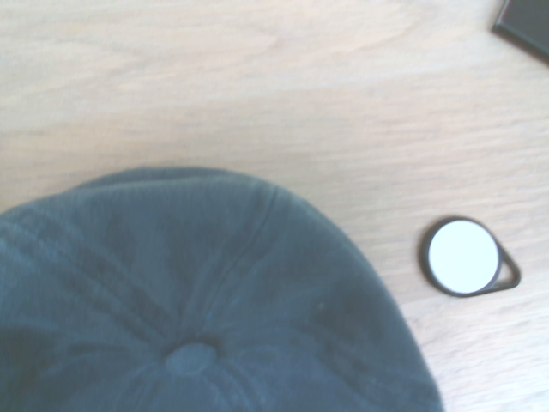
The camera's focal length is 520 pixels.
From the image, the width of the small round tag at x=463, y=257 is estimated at 3.3 centimetres.
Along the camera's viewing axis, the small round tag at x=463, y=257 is 21.5 centimetres out.
